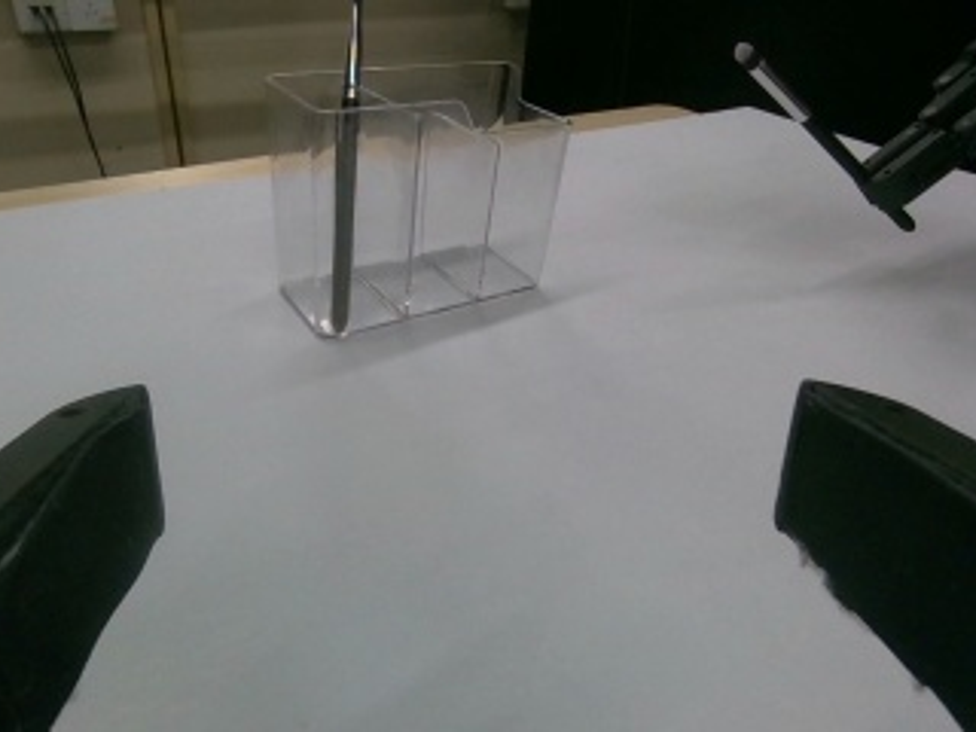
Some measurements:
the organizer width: 13.1 centimeters
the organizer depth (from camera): 27.9 centimeters
